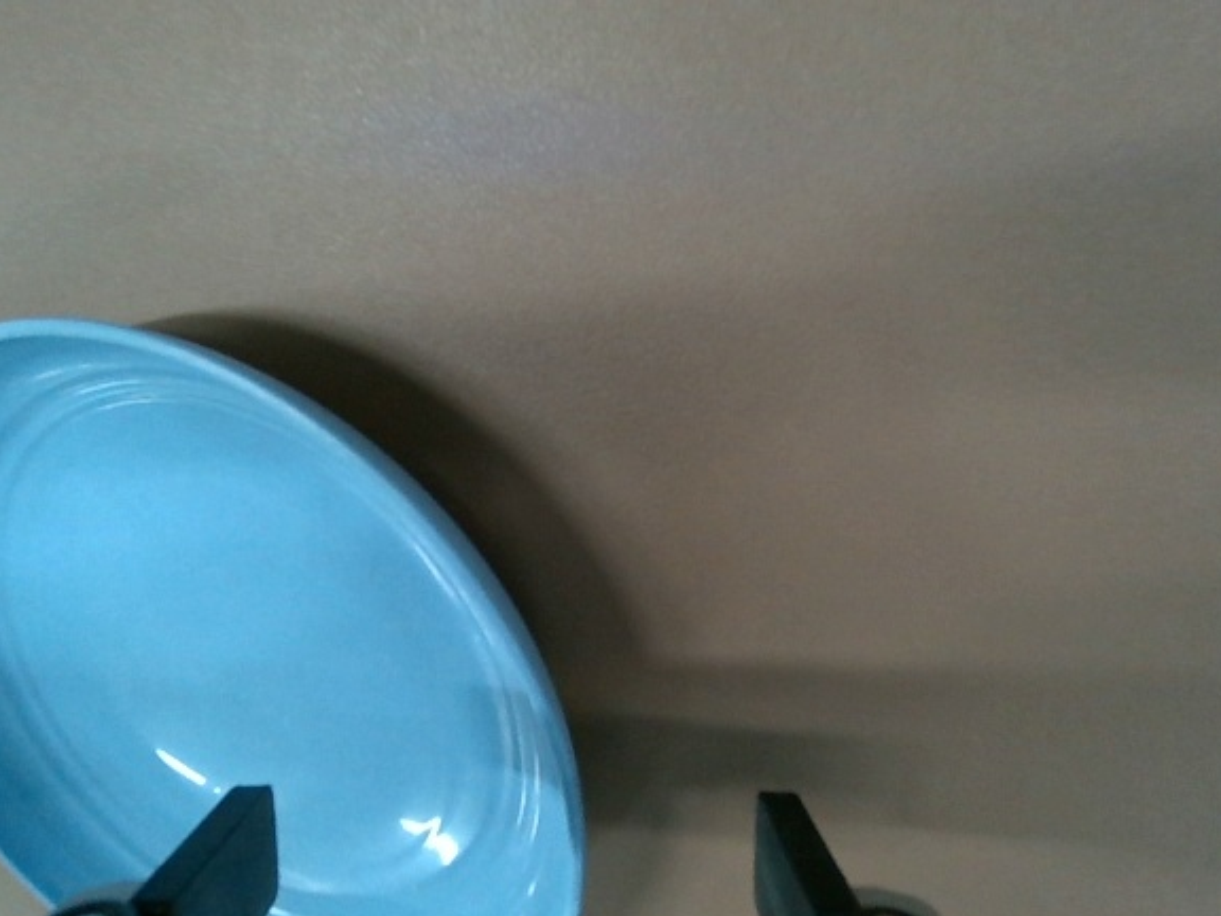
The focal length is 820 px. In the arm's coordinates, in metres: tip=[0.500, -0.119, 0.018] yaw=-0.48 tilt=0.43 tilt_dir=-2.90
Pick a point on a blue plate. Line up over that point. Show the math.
Blue plate: at (215, 635)
Going straight down, the gripper lands at: (540, 780)
Offset right in the image ≈ -0.087 m
Offset up in the image ≈ 0.014 m
Image right, in the arm's axes = (cos(yaw), sin(yaw)) = (cos(-0.48), sin(-0.48)) = (0.887, -0.462)
Image up, in the arm's axes = (-sin(yaw), cos(yaw)) = (0.462, 0.887)
Move = offset right * image right + offset up * image up = -0.087 * (0.887, -0.462) + 0.014 * (0.462, 0.887) = (-0.071, 0.053) m
Goal = tip + move = (0.500, -0.119) + (-0.071, 0.053) = (0.429, -0.066) m
Distance to move = sqrt((-0.071)^2 + 0.053^2) = 0.089 m
Lined up to begin with (within 0.02 m)? 0.089 >= 0.02, so no
